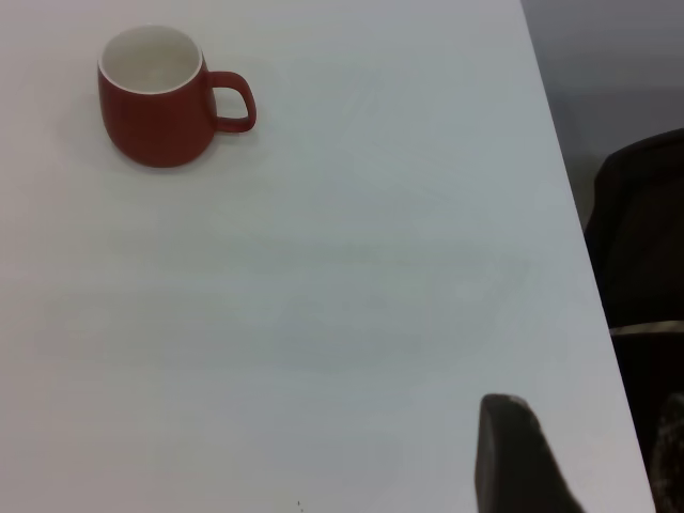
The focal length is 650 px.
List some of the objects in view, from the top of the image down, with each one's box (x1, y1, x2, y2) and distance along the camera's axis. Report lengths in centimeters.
red mug: [98, 26, 256, 167], 56.7 cm
black chair: [585, 129, 684, 328], 67.6 cm

